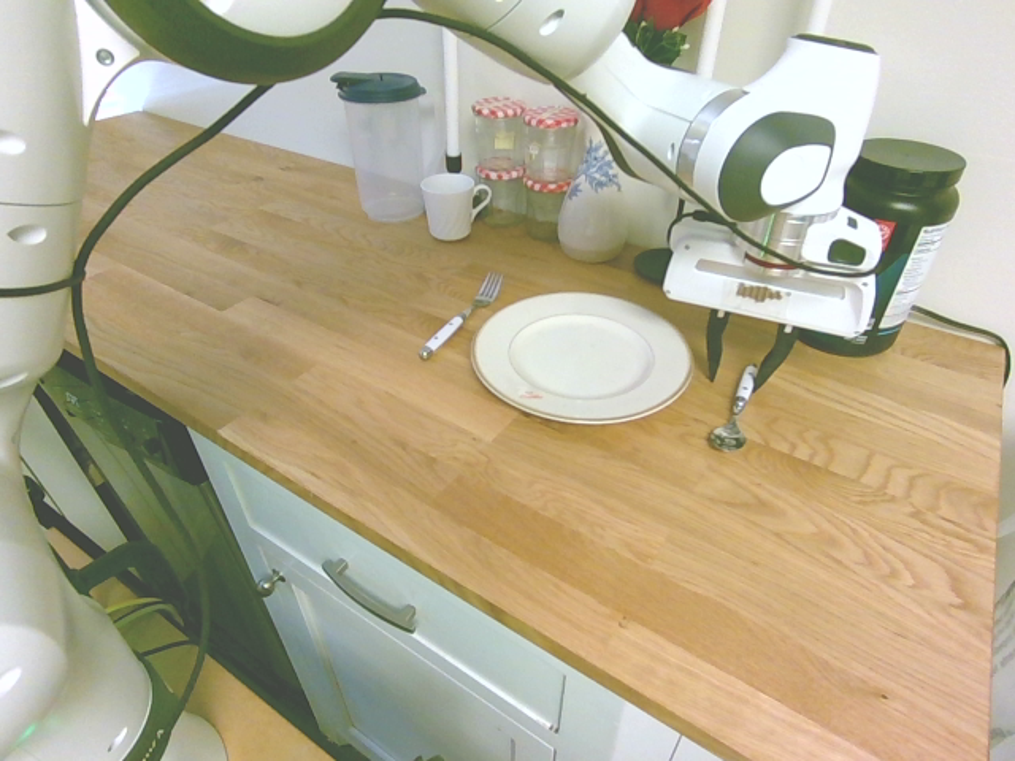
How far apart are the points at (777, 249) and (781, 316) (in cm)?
8.6
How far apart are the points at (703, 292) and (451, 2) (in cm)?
41.5
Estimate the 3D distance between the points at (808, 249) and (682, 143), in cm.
16.0
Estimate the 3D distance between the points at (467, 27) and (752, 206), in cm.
25.9
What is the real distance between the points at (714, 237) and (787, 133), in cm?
16.6
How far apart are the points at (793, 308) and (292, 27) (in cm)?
53.5
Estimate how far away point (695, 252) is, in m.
0.616
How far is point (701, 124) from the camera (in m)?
0.468
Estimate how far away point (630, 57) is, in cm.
48.3
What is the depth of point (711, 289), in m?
0.631
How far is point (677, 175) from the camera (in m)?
0.495
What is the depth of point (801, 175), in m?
0.467
